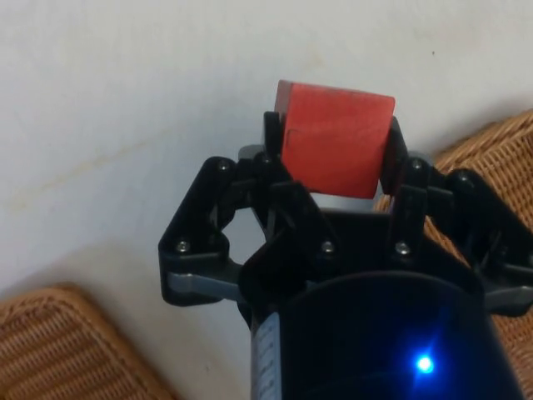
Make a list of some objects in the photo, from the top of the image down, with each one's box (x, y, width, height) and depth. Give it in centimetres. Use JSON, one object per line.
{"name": "brown wicker basket", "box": [426, 111, 107, 288], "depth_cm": 45.2}
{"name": "brown wicker basket", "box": [0, 287, 177, 113], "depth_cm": 49.0}

